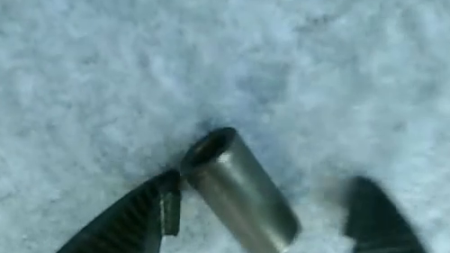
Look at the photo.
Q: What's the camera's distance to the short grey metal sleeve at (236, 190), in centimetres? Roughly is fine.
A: 10
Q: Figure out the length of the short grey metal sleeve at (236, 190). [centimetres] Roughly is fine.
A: 4
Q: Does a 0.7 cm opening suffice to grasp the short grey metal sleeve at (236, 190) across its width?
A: no
